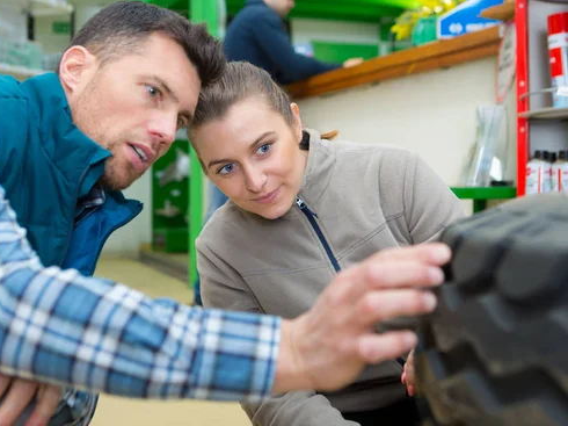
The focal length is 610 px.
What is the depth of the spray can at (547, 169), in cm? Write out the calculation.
Edges: (548, 151), (547, 192)
True size ≈ 12.2 cm
Size in pixels = √((548 − 547)² + (192 − 151)²) = 41 px
Depth = focal length × true size / size in pixels = 610 × 12.2 / 41 = 181.5 cm
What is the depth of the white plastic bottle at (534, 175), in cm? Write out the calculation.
Edges: (536, 150), (532, 194)
True size ≈ 13.2 cm
Size in pixels = √((536 − 532)² + (194 − 150)²) = 44 px
Depth = focal length × true size / size in pixels = 610 × 13.2 / 44 = 183.0 cm
